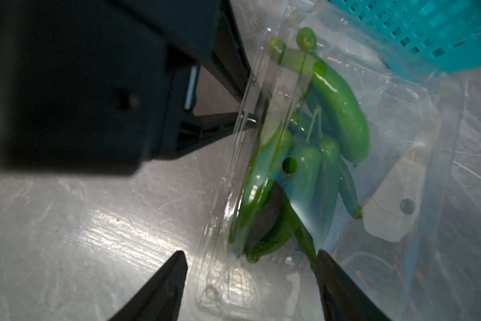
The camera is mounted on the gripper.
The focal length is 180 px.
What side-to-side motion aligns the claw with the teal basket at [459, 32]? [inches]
5.8 in right
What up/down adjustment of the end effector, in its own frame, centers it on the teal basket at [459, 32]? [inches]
4.1 in up
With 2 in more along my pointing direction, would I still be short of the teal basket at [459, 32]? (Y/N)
Y
